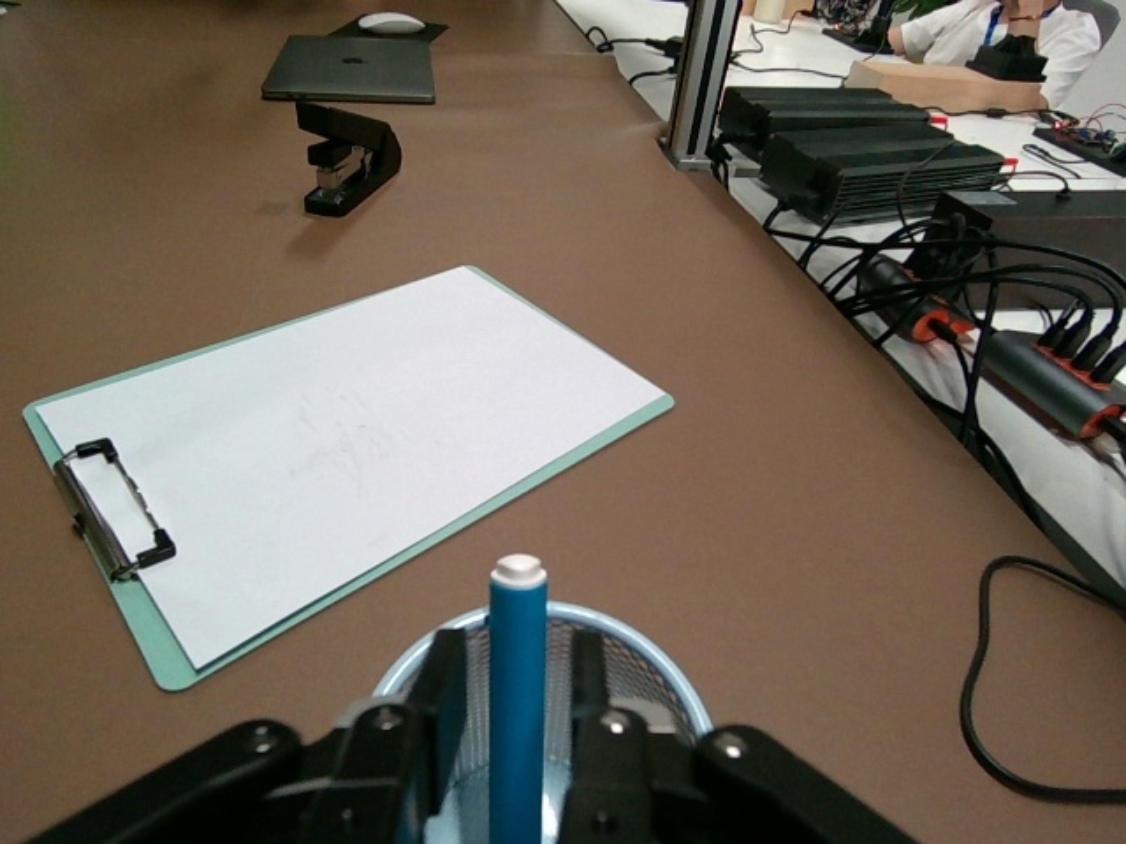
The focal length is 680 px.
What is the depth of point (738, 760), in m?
0.105
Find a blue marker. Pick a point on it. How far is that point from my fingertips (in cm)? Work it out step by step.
Where the fingertips would meet: pixel (522, 672), depth ≈ 16.4 cm
Blue marker: pixel (518, 588), depth ≈ 17.2 cm
Forward = object depth - fingertip depth = 17.2 - 16.4 = 0.8 cm
Right of the fingertips ≈ -0.2 cm
Down from the fingertips ≈ -1.9 cm
Total distance = sqrt(forward^2 + right^2 + down^2) = sqrt(0.8^2 + (-0.2)^2 + (-1.9)^2) = 2.1 cm
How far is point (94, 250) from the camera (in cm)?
51.8
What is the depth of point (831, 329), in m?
0.527
